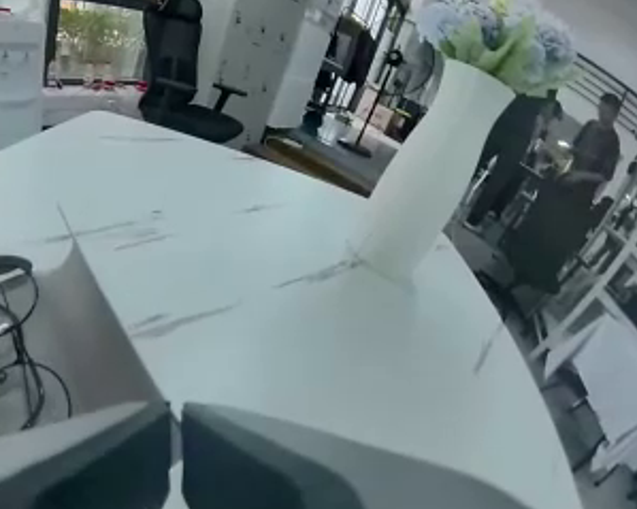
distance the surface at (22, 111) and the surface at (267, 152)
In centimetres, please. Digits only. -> 212.2
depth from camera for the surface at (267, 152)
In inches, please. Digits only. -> 115.2
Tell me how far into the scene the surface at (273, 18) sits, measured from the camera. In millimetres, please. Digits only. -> 2204
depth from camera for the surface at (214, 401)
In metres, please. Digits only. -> 0.173
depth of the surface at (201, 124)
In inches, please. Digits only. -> 64.7
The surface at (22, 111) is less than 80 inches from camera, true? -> Yep
